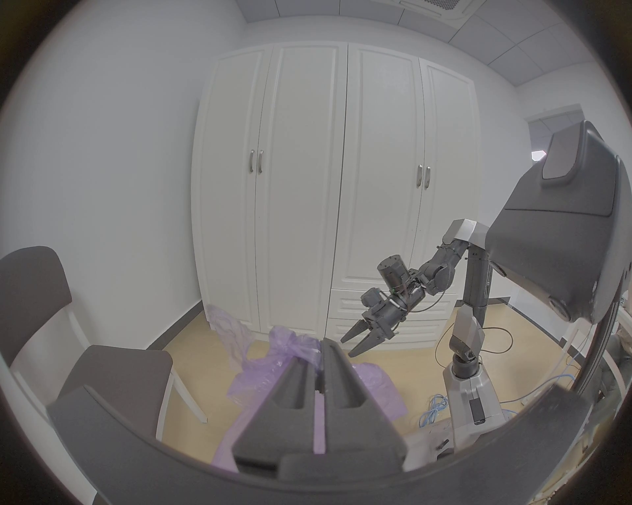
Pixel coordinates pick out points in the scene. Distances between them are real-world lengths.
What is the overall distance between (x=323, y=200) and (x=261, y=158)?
1.163 feet

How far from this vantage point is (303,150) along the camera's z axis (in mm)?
694

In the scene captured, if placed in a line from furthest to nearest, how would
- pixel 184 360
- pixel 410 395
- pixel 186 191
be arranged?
pixel 186 191 → pixel 184 360 → pixel 410 395

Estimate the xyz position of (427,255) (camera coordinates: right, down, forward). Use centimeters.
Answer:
(59.0, 1.2, 79.3)

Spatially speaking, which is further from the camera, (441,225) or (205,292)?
(205,292)

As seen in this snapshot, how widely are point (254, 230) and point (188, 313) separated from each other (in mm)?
897

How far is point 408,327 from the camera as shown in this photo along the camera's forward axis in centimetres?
91.4

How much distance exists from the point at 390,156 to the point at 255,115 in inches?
26.22

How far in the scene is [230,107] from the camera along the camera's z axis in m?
0.640

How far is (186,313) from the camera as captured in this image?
103.1 centimetres

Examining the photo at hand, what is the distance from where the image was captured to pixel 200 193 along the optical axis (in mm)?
769

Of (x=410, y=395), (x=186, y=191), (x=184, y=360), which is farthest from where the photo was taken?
(x=186, y=191)

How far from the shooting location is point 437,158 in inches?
26.02

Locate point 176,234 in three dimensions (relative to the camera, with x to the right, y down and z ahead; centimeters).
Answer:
(-90.1, -12.2, 91.8)

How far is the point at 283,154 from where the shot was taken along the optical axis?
703 millimetres

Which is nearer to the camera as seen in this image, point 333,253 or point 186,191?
point 333,253

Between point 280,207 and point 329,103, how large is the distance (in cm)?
54.9

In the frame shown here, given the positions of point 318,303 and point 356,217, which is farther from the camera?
point 318,303

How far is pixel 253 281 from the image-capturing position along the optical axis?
2.890 feet

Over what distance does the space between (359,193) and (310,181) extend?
0.739 ft

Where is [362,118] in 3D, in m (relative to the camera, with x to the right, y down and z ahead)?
(0.217, -0.618, 0.637)

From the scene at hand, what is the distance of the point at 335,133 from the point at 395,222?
0.499 metres

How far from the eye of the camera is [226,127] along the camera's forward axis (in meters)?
0.672
